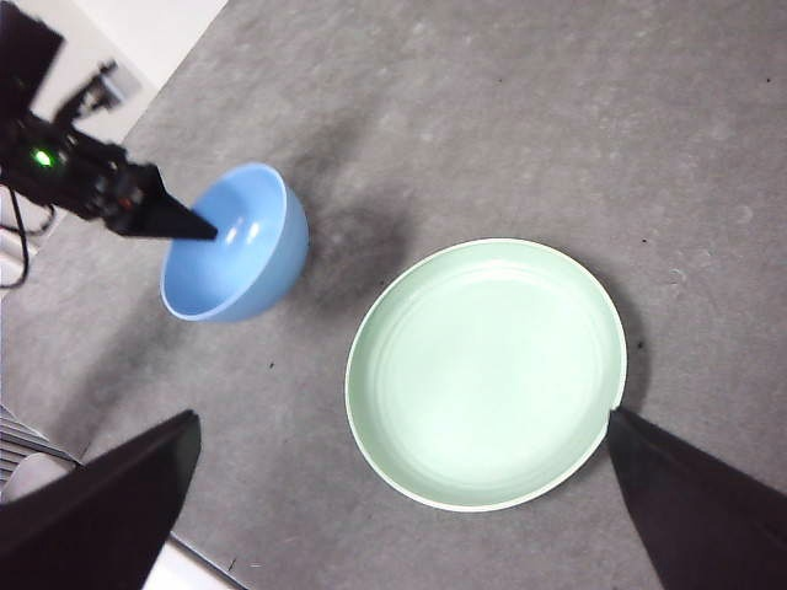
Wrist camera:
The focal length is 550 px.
<question>Would the centre of the photo get closer to the bowl at (x=234, y=246) if the bowl at (x=234, y=246) were nudged slightly rightward?</question>
<answer>yes</answer>
<question>Scanning this image left to right, as in English, would you reach the bowl at (x=234, y=246) before or after the centre?</question>
<answer>before</answer>
